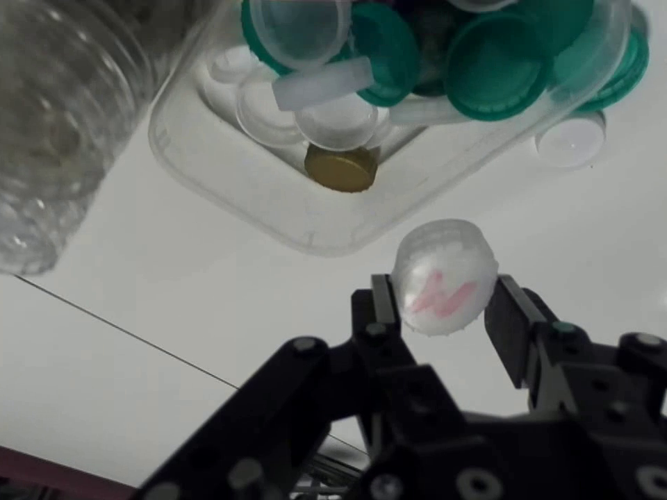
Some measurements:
Do you have the white cap in sight? (Y/N) Y
